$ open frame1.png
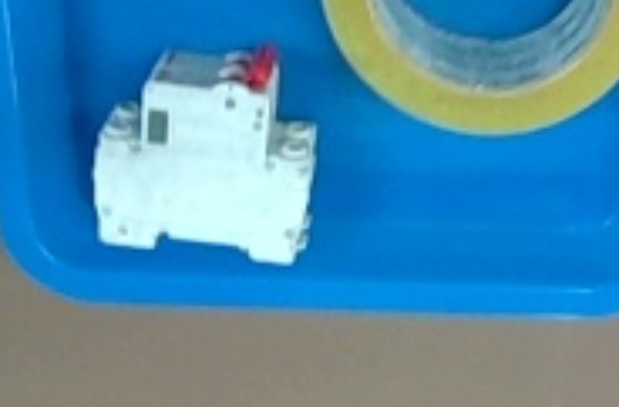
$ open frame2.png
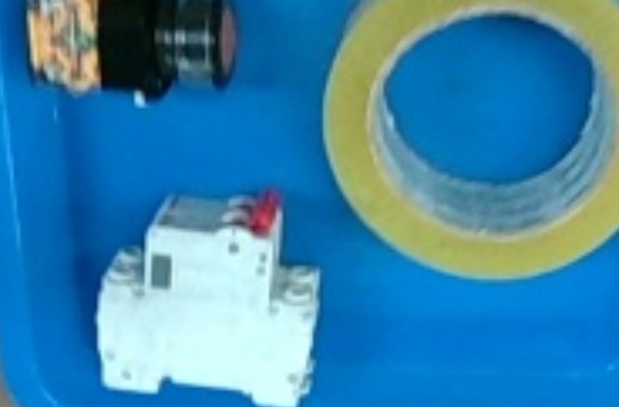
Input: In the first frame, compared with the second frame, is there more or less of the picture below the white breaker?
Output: More
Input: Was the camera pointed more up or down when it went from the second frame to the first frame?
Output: Down
